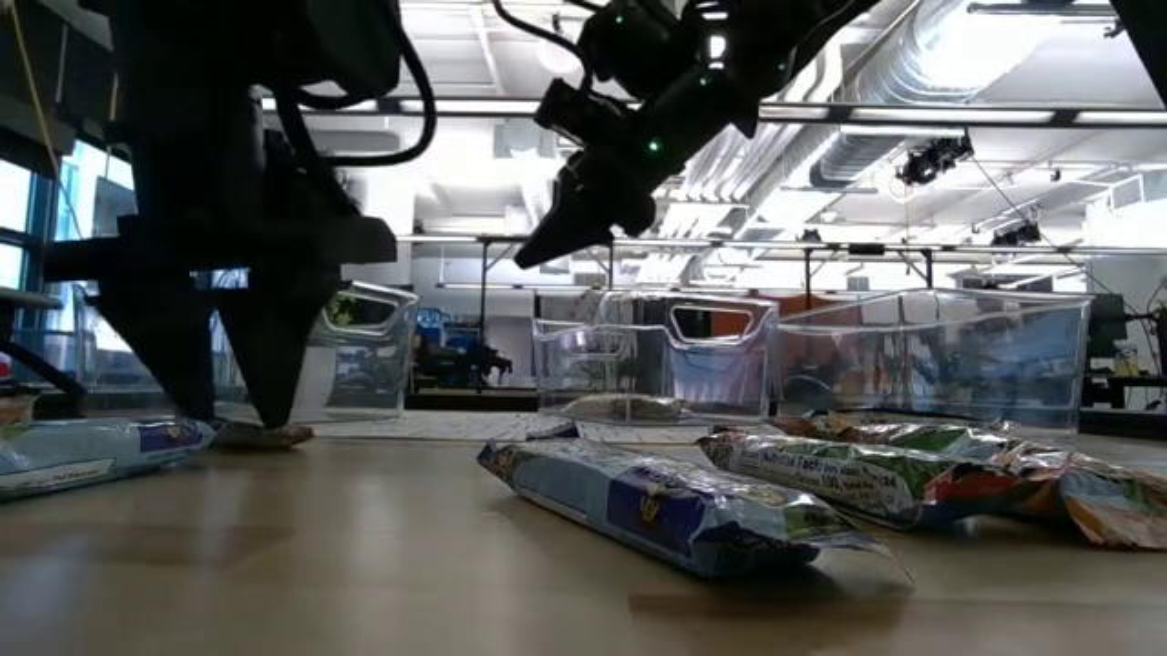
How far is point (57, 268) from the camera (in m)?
0.29
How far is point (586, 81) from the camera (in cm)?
41.4
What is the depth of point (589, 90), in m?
0.42
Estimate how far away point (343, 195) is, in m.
0.34
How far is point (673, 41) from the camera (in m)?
0.45
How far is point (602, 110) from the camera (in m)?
0.43
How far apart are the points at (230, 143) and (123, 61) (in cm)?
5.2
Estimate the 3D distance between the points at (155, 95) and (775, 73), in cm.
39.4
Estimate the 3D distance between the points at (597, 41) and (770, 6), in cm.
13.2
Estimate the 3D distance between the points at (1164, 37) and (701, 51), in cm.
30.4
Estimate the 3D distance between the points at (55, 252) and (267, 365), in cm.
12.6
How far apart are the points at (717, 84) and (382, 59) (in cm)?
26.7
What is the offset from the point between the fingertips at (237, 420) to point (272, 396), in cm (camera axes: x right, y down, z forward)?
2.8, -1.4, -2.0
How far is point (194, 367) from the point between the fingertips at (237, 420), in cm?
3.8
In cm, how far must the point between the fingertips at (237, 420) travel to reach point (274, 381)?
4.2
